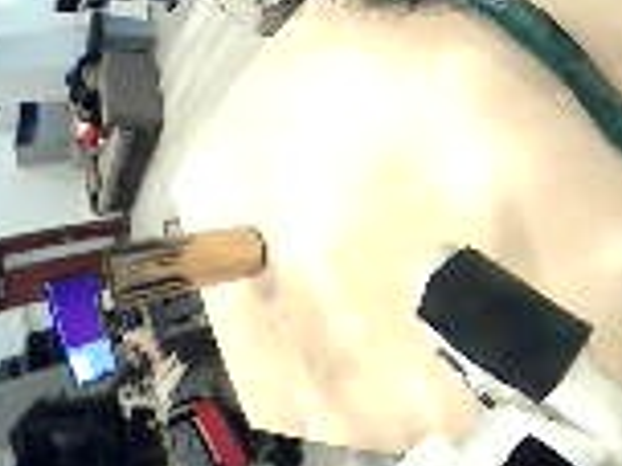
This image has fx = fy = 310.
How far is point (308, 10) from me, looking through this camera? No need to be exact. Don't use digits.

four hundred sixty-six millimetres

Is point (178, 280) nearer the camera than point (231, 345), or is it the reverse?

point (178, 280)

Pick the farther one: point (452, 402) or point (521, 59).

point (452, 402)

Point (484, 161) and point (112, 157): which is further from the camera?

point (112, 157)

